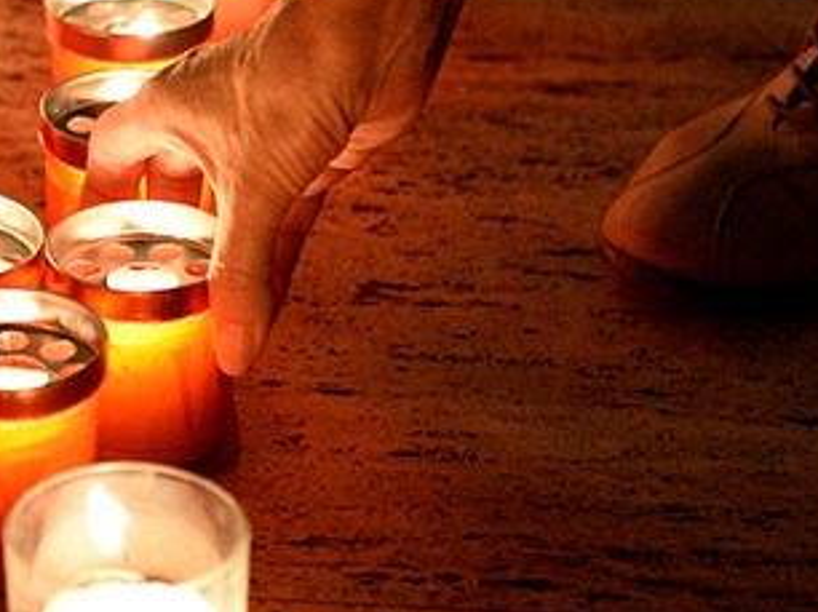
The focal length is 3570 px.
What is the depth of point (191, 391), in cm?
130.3
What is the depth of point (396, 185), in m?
1.50
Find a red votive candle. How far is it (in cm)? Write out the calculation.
Position in the image: (151, 327)
Edge pixels: (116, 204), (185, 466)
Size in pixels = sqrt((185 - 116)^2 + (466 - 204)^2) = 271 px
Actual size: about 9.9 cm
Depth = focal length * actual size / size in pixels = 3570 * 9.9 / 271 = 130.4 cm
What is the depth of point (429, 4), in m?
1.27
